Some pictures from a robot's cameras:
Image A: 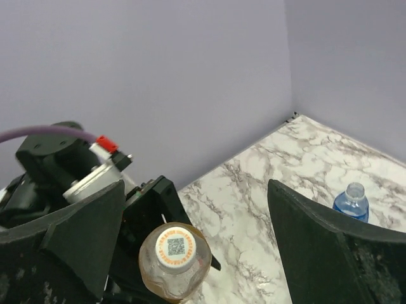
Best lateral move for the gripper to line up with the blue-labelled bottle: right.
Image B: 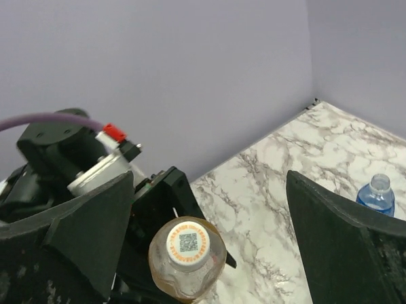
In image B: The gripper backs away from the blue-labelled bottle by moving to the left.
